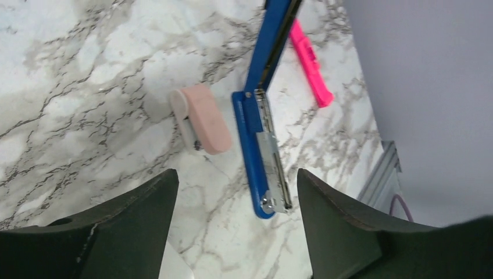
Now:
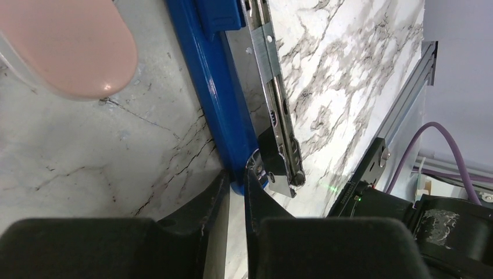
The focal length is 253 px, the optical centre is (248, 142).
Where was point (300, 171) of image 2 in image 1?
[289, 201]
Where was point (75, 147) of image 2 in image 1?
[195, 176]
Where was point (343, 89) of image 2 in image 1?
[319, 167]
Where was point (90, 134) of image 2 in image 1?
[201, 172]
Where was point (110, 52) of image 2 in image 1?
[225, 140]
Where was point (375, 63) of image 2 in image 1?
[342, 153]
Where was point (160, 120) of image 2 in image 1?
[224, 170]
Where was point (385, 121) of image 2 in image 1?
[363, 194]
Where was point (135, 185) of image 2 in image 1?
[212, 199]
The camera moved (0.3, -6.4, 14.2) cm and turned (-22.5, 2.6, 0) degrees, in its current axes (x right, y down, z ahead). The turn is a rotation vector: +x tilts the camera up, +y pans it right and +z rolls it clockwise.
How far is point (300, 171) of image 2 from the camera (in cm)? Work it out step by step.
In image 1: (289, 201)
Lens distortion: small
Corrected for the turn = (289, 201) rotated by (22.5, -2.6, 0) degrees = (277, 100)
Shift in y = 100 - 171 = -71 px
Pixels from centre = 100 - 142 = -42 px
Depth = (focal length × move down - pixels from centre × move ahead) / shift = (253 × (-6.4) - (-42) × 14.2) / (-71) = (-1619.2 - (-596.4)) / (-71) = -1022.8 / (-71) = 14.4 cm
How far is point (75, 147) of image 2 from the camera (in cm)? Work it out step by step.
In image 1: (195, 176)
Lens distortion: small
Corrected for the turn = (195, 176) rotated by (22.5, -2.6, 0) degrees = (181, 75)
Shift in x = 181 - 75 = 106 px
Pixels from centre = 181 - 248 = -67 px
Depth = (focal length × move right - pixels from centre × move ahead) / shift = (253 × 0.3 - (-67) × 14.2) / 106 = (75.9 - (-951.4)) / 106 = 1027.3 / 106 = 9.7 cm
